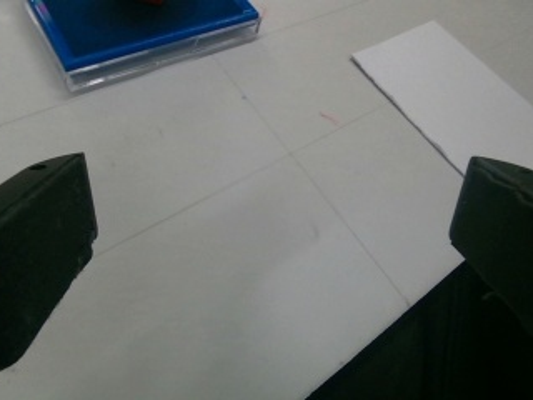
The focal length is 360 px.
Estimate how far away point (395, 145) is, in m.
0.24
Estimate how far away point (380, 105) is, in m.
0.25
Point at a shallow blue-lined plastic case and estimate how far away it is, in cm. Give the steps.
Position in the image: (114, 39)
Opposite edges: (47, 45), (239, 45)
Size in pixels = 239 − 47 = 192 px
Actual size ≈ 12.1 cm
Distance = focal length × actual size ÷ size in pixels = 360 × 12.1 ÷ 192 = 22.7 cm
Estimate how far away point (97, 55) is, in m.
0.21
